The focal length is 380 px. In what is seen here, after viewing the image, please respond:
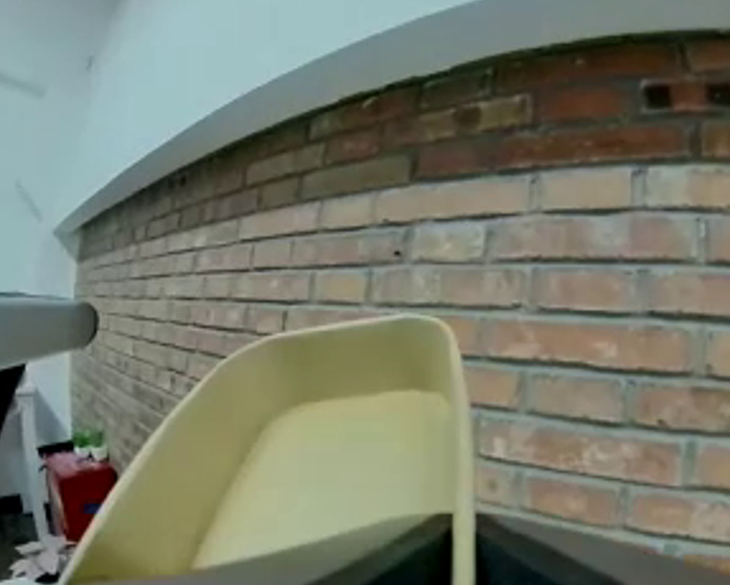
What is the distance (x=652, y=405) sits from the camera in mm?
302

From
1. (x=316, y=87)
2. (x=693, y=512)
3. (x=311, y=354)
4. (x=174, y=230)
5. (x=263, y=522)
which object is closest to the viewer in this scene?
(x=263, y=522)

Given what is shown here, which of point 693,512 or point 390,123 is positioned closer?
point 693,512

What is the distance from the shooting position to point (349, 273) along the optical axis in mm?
582

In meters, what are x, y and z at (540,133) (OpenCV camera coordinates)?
(0.203, -0.198, 0.417)

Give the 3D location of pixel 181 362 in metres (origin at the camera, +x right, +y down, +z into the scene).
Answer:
(-0.437, 0.157, 0.901)

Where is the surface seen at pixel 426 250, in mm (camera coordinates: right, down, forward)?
(78, -56, 500)

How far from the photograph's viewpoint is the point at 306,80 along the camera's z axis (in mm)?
537

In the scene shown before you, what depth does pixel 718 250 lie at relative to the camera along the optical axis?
279 mm

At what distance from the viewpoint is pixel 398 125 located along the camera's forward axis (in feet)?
1.838

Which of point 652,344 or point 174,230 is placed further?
point 174,230

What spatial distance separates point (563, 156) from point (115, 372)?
4.628 ft

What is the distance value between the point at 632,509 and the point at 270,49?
779 mm

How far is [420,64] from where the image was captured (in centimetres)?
46.9

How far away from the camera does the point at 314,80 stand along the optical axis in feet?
1.749

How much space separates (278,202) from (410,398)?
611 mm

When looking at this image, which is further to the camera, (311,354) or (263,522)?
(311,354)

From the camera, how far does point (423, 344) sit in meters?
0.169

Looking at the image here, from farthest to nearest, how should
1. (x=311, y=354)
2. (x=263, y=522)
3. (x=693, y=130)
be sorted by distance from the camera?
(x=693, y=130), (x=311, y=354), (x=263, y=522)

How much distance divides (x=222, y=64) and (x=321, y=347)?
2.268 ft

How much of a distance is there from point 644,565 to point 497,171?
0.458 metres

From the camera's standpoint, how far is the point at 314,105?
610 millimetres

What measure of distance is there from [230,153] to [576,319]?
0.805 metres
